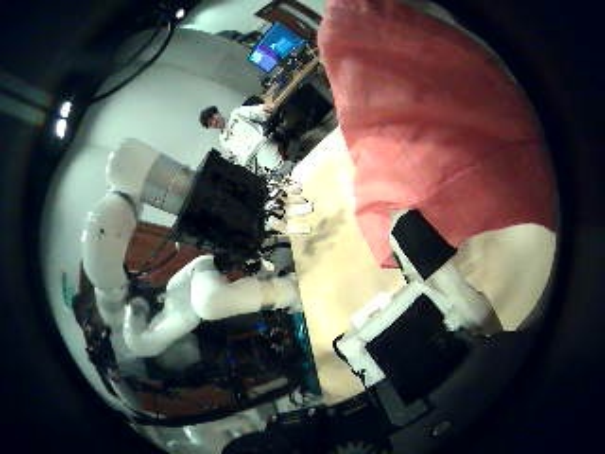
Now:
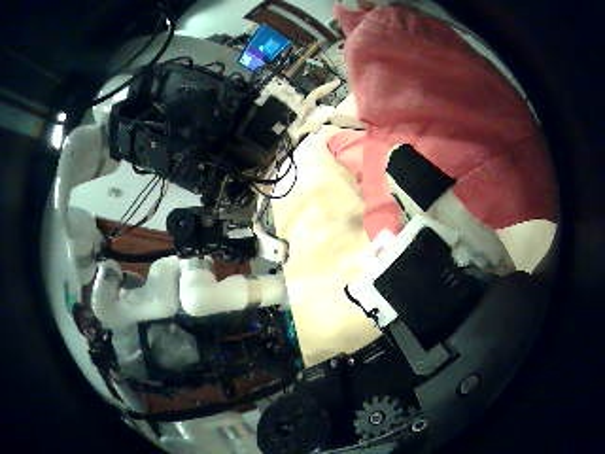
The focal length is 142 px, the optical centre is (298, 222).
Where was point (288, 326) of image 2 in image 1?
[297, 327]
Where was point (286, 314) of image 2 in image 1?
[296, 316]
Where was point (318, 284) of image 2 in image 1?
[334, 288]
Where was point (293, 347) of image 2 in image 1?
[302, 349]
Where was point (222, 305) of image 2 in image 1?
[233, 308]
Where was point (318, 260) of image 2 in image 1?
[335, 264]
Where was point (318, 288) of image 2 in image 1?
[334, 292]
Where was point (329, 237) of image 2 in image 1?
[348, 243]
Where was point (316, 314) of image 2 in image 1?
[331, 318]
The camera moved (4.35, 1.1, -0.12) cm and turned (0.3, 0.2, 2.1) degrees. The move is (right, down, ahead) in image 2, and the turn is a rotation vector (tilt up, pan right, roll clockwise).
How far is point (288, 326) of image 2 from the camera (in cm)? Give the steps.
Same point in image 1: (297, 327)
Lens distortion: too large to triangulate
Estimated depth ~ 42.2 cm
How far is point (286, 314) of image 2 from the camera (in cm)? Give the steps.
Same point in image 1: (296, 316)
Lens distortion: too large to triangulate
Estimated depth ~ 43.6 cm
